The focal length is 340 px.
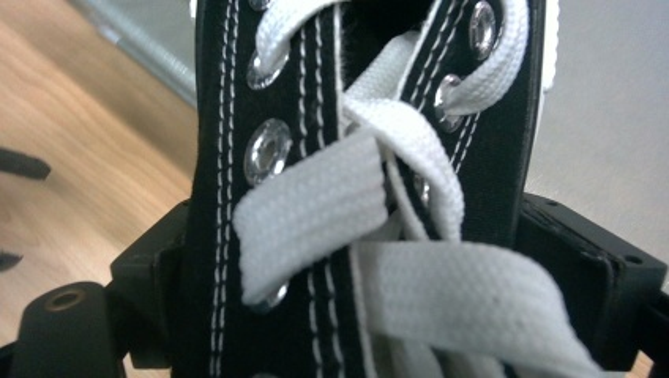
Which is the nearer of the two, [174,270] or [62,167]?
[174,270]

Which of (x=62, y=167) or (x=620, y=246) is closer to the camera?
(x=620, y=246)

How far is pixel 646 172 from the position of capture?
343mm

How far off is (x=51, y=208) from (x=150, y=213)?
0.099m

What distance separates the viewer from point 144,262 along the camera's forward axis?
63mm

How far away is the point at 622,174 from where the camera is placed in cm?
34.4

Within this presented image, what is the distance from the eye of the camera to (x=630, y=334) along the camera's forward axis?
66 millimetres

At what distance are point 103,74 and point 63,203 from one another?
0.138 m

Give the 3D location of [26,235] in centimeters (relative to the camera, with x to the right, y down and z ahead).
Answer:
(-30.0, 4.6, 33.1)

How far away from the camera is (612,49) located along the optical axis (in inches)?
14.18

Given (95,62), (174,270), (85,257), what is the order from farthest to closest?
(95,62)
(85,257)
(174,270)

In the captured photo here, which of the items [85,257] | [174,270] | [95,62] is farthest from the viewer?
[95,62]

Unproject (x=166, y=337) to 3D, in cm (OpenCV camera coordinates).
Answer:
(-3.2, 2.9, 6.6)

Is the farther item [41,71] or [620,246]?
[41,71]

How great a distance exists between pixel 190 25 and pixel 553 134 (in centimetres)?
39.4

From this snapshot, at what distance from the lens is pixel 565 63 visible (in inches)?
14.10

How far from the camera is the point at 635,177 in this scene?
343mm

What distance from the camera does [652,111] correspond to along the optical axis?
13.81 inches

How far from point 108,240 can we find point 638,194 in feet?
1.727

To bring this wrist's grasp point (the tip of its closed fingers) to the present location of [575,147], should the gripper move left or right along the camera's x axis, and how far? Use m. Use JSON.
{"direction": "right", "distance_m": 0.237}

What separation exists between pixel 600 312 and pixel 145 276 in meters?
0.086

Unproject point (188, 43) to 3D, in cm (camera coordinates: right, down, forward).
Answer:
(-15.2, -15.3, 35.8)

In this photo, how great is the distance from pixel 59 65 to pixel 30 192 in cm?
13.5

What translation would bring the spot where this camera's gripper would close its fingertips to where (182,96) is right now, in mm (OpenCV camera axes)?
(-164, -101, 238)

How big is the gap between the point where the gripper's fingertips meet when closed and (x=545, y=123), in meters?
0.325

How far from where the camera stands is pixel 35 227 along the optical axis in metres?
0.333

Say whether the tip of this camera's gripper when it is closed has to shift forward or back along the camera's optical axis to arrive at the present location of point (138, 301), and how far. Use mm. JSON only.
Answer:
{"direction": "back", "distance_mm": 48}
